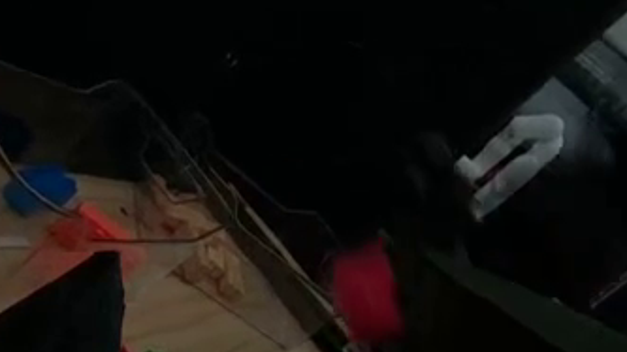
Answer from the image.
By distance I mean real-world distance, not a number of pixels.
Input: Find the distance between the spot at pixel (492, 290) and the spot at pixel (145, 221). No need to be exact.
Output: 59 cm.
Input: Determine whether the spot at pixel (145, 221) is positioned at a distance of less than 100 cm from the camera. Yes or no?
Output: Yes.
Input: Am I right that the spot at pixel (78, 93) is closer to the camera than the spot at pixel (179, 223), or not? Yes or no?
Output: Yes.
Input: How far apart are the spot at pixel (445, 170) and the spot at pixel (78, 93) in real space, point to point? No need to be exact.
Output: 30 cm.
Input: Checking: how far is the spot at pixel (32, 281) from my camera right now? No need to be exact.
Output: 40 cm.
